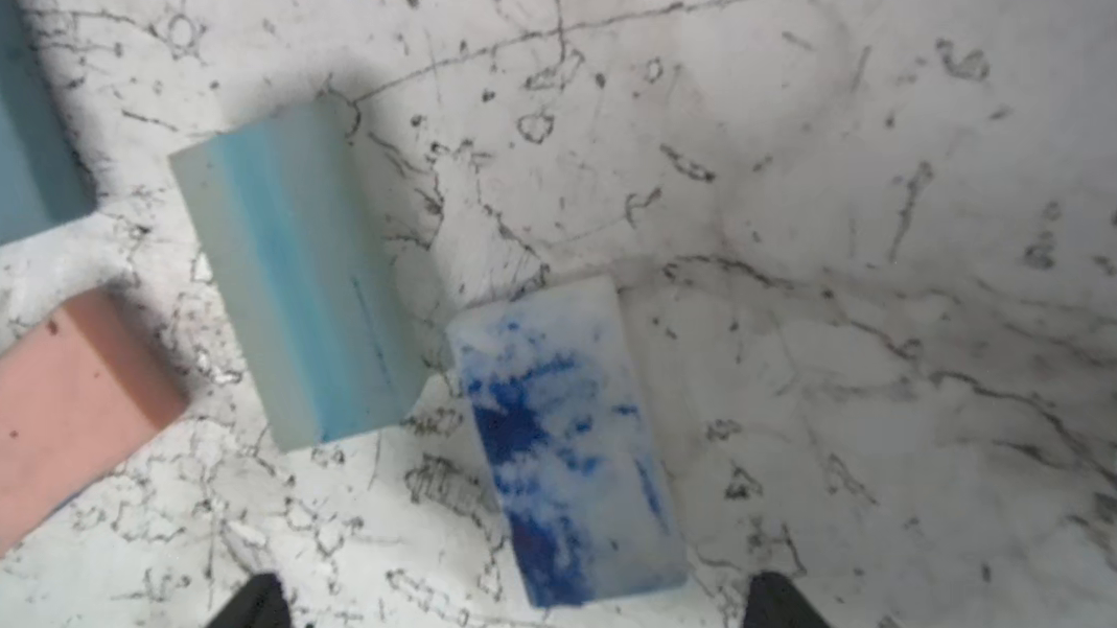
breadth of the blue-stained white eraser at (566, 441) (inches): 1.0
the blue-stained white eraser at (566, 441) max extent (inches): 1.8
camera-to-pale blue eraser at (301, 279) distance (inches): 3.9
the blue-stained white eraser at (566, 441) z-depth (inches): 4.1
